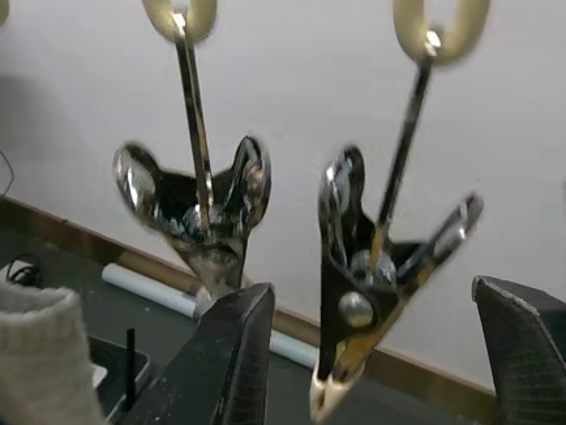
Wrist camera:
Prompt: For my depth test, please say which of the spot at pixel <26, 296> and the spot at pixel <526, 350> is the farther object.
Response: the spot at pixel <26, 296>

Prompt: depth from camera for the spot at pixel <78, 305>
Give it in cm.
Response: 21.0 cm

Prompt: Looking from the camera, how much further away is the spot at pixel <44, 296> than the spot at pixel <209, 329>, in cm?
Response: 12.6 cm

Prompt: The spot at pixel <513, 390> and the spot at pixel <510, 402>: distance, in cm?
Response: 0.2 cm

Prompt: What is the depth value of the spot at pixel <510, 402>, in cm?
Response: 8.2 cm

